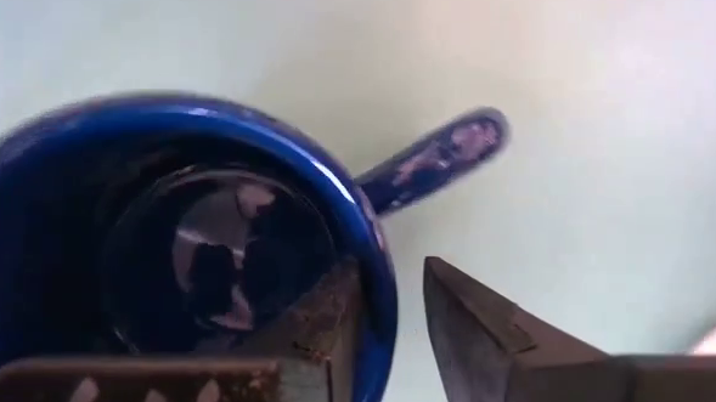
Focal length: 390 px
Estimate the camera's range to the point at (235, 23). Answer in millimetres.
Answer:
Around 169 mm.
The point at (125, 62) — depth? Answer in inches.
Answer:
Roughly 6.4 in from the viewpoint.
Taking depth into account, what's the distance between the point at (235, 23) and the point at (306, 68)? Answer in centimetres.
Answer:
Roughly 3.6 cm.
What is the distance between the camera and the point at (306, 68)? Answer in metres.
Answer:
About 0.173 m.
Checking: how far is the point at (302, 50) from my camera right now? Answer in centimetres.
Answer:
17.3 cm from the camera.
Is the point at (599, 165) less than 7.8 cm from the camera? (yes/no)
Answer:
No
